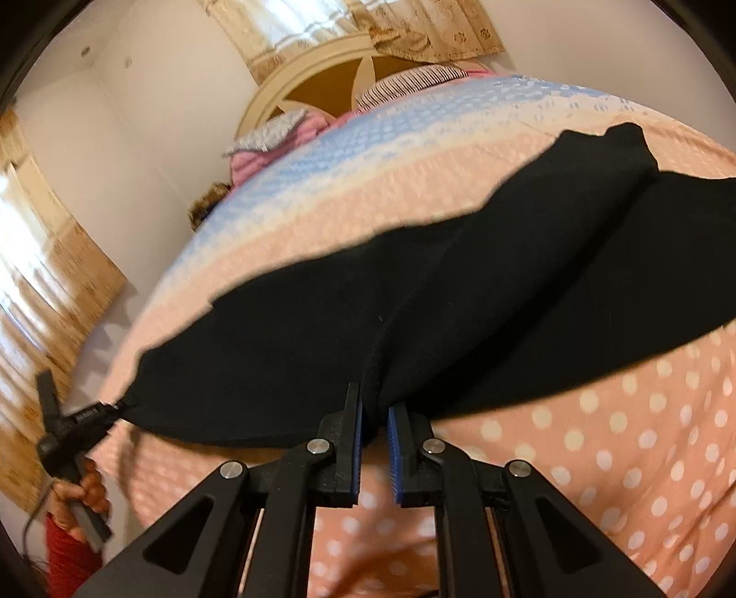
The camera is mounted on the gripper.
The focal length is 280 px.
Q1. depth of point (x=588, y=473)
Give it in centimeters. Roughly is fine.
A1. 8

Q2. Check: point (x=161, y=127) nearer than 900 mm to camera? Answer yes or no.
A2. No

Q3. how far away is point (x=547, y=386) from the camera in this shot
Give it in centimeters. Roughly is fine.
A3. 10

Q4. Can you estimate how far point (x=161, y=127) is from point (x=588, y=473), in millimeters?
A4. 2554

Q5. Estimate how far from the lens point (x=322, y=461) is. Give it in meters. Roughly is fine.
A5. 0.07

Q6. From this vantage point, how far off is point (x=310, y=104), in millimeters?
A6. 1361

